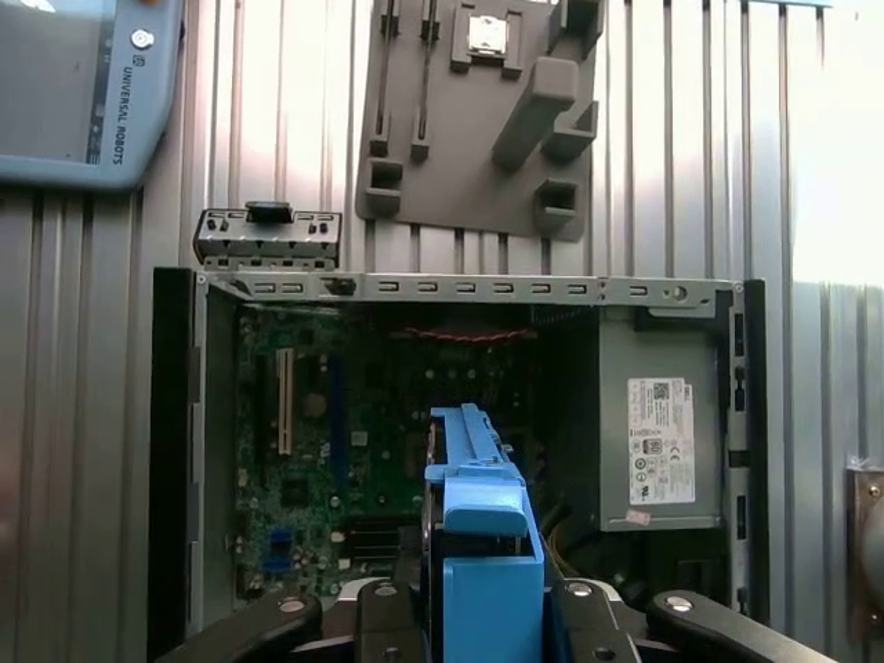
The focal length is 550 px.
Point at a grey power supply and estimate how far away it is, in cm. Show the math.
Pixel: (662, 430)
Opposite edges: (636, 530), (639, 331)
Size in the image = sqrt((639 - 636)**2 + (530 - 331)**2) = 199 px
Physical size ~ 12.3 cm
Distance = focal length * physical size / size in the image = 550 * 12.3 / 199 = 34.0 cm
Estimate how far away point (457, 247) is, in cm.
49.5
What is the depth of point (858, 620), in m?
0.515
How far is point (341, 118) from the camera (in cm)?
48.8
